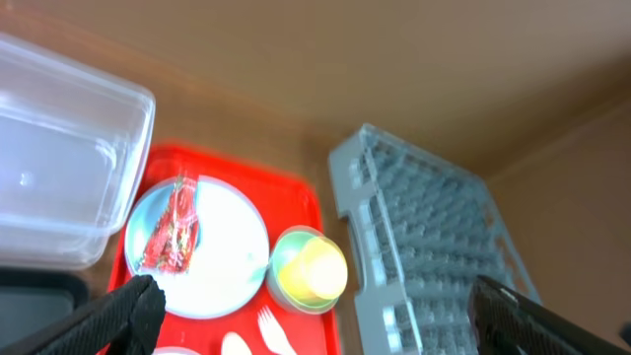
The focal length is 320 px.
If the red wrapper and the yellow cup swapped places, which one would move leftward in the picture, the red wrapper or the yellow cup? the yellow cup
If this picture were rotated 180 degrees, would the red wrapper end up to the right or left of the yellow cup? right
